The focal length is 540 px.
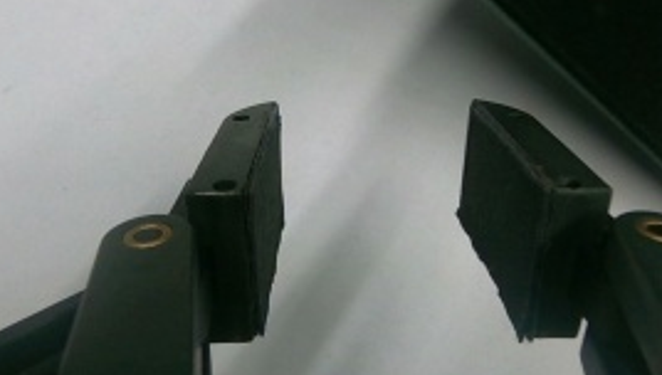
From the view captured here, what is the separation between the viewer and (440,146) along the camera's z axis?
0.156 m

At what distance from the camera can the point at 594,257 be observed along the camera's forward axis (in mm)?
80

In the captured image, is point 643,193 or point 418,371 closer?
point 418,371

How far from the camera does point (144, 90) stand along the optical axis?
0.497 feet

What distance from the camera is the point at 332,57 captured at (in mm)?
162

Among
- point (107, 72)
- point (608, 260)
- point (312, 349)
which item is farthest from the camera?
point (107, 72)

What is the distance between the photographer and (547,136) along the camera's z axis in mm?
91

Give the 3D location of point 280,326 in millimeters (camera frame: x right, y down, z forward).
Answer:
(-12, 34, 133)

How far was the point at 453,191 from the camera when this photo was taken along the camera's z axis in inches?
5.96

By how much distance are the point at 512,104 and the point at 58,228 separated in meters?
0.133

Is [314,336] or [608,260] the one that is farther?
[314,336]

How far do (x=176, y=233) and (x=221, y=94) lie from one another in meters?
0.085

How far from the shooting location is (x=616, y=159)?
0.531 feet

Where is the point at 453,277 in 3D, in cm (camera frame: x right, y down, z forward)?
(3.3, 2.4, 14.3)

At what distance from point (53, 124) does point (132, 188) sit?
0.029 meters

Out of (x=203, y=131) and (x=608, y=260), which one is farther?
(x=203, y=131)

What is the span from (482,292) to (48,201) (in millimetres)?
115

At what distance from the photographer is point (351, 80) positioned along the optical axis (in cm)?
16.0

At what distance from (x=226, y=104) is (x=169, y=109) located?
1.6 centimetres

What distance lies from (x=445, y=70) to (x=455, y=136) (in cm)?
2.3

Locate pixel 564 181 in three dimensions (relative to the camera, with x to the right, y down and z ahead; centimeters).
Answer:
(3.4, -0.1, 7.8)

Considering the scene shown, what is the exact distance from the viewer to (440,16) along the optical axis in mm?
173

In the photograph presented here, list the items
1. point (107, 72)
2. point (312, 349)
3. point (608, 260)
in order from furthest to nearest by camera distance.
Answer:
1. point (107, 72)
2. point (312, 349)
3. point (608, 260)
